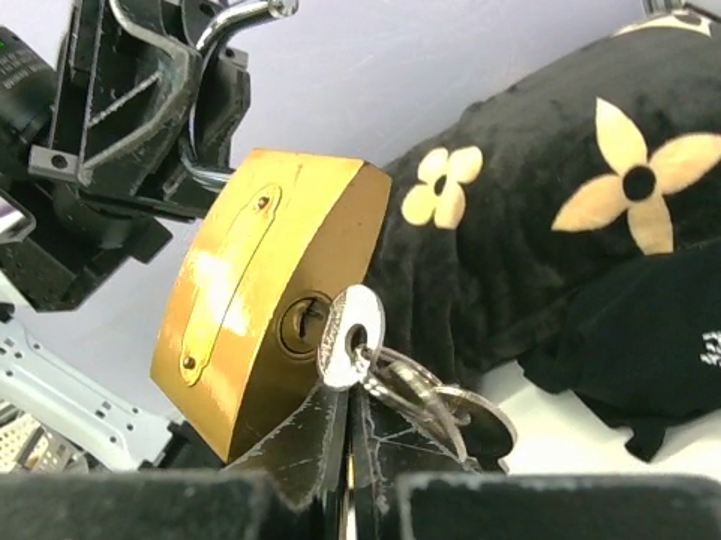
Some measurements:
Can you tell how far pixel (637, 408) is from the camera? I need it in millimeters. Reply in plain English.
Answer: 471mm or so.
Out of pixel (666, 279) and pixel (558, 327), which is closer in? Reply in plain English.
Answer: Closer: pixel (666, 279)
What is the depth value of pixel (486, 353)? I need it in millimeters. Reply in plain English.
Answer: Its depth is about 608mm.
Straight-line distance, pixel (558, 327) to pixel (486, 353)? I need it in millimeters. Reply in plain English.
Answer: I'd say 77mm.
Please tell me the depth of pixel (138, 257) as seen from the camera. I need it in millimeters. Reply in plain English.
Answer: Estimated at 360mm.
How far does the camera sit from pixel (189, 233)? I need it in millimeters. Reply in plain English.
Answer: It's roughly 796mm from the lens.
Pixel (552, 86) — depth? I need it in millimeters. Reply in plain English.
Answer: Estimated at 633mm.
